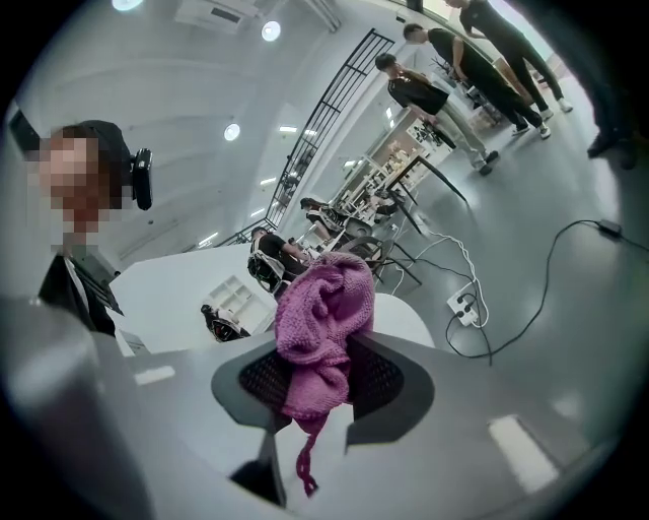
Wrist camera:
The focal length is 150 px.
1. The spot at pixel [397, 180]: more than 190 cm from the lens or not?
no
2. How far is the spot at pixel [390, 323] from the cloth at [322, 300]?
23.3 cm
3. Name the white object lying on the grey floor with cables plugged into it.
A power strip
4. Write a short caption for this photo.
A fisheye view from a gripper in a bright, busy indoor workspace with several people around.
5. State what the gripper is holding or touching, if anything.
The gripper is holding a crumpled purple cloth.
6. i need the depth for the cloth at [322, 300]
9.5 cm
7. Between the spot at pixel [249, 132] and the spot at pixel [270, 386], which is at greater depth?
the spot at pixel [249, 132]
